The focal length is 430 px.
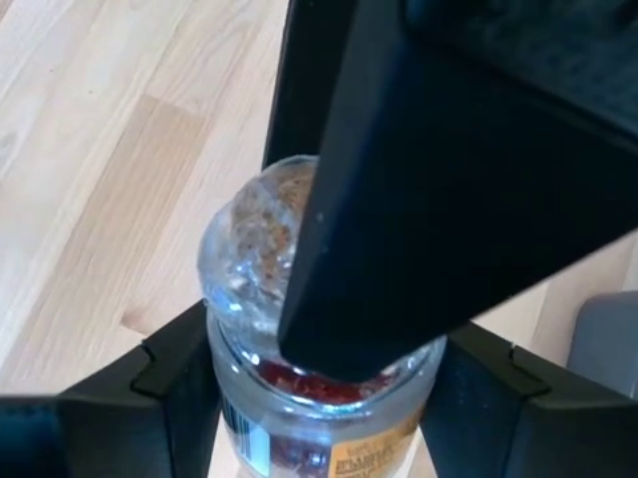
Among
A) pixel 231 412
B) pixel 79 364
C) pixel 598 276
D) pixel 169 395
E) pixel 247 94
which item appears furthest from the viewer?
pixel 598 276

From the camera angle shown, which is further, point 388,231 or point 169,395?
point 169,395

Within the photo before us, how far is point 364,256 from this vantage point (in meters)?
0.041

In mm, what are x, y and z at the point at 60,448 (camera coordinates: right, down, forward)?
(-21, 17, 33)

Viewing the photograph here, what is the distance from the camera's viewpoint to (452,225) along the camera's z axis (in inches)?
1.40

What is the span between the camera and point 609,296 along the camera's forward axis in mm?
290

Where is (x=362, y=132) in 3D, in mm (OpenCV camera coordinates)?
(3, -8, 33)

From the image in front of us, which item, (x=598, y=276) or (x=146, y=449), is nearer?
(x=146, y=449)

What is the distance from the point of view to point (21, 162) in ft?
0.763

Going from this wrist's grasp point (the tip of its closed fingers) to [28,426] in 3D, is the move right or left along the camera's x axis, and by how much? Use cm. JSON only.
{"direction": "left", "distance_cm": 2.2}

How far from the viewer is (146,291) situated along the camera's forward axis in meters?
0.239

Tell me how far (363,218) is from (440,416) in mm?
62

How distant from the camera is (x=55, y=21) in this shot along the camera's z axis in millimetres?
247

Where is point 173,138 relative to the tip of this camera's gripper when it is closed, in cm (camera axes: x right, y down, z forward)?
(-8.7, -7.9, 14.3)

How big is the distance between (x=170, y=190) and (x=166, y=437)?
210 mm

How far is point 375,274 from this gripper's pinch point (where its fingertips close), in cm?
6.9

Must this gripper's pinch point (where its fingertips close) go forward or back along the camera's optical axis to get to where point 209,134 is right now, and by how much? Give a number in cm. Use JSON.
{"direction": "forward", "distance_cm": 14.8}

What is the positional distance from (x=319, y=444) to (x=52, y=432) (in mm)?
50

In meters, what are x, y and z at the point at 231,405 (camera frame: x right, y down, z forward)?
(-0.016, 0.030, 0.077)

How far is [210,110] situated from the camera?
259 mm

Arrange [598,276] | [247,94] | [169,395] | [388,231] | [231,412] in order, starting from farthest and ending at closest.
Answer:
1. [598,276]
2. [247,94]
3. [231,412]
4. [169,395]
5. [388,231]

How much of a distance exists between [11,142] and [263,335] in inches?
9.81

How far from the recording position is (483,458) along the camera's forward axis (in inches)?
2.81

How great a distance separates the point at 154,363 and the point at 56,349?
203 mm

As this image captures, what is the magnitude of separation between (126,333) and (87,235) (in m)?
0.061

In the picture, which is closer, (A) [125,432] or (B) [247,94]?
(A) [125,432]

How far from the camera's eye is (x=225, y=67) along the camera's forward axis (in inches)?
10.43
